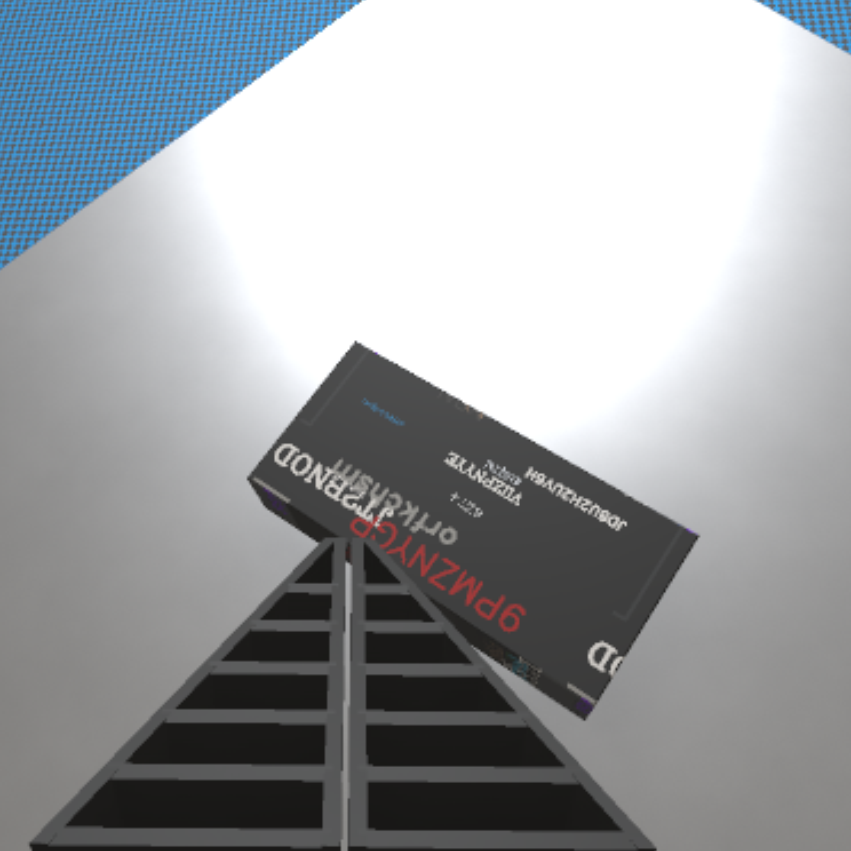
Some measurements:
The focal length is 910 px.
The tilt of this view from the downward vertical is 26°.
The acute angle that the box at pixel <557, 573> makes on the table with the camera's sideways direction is 34°.
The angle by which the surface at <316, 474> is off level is 0°.
